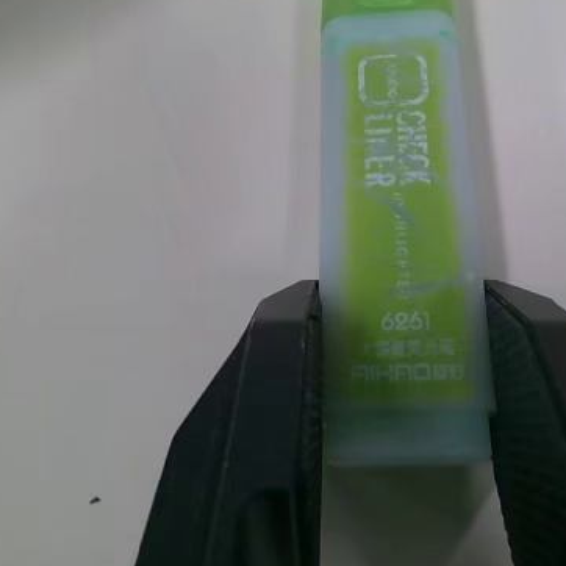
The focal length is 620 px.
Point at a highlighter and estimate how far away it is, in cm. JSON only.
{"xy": [397, 193], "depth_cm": 9.2}
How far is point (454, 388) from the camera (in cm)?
8.2
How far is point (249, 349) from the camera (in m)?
0.072
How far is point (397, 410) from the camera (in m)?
0.082
